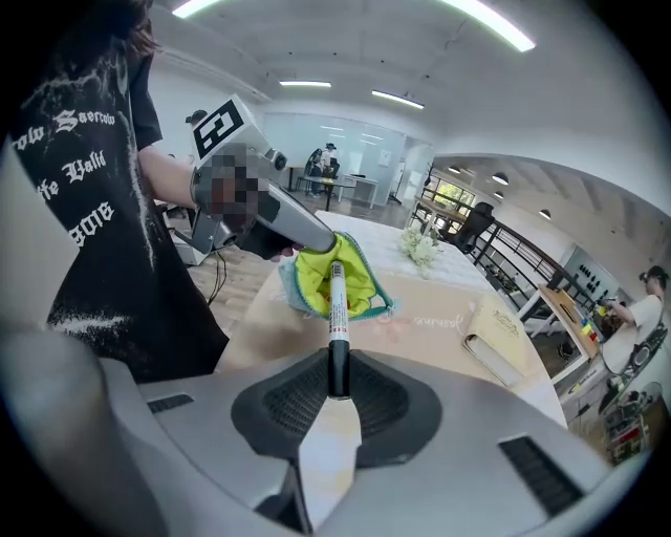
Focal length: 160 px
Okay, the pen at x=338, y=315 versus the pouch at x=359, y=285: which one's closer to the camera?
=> the pen
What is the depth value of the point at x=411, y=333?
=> about 28.3 cm
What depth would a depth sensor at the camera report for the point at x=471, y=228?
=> about 185.0 cm
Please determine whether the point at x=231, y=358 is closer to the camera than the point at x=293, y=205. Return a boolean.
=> false
